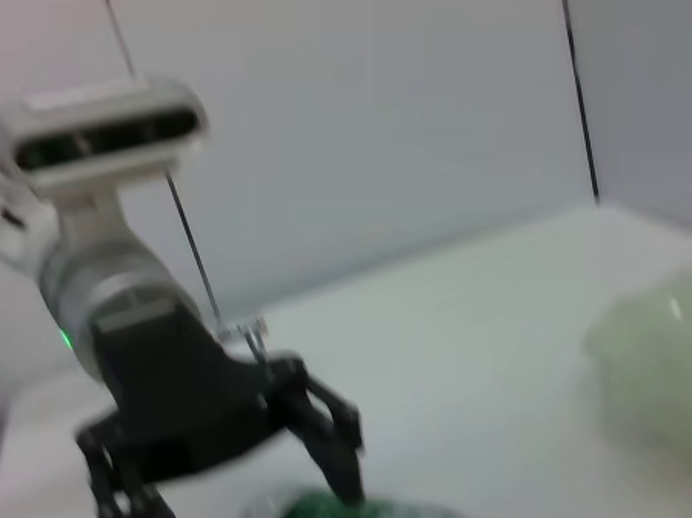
Prompt: Any idea how far pixel [262, 435] is from pixel [119, 471]? (in m) Just the number.
Response: 0.056

Prompt: For this image, is pixel [435, 438] less than 0.99 m away from the camera?
Response: yes

Prompt: If I'm looking through this camera, how far away is pixel [163, 249]? (in m) Just the number.
Response: 0.893

Prompt: So which is further, pixel [262, 435] or pixel [349, 252]?
Response: pixel [349, 252]

Prompt: Give me the depth of pixel [563, 152]. (in m) Just the number.
Response: 0.934

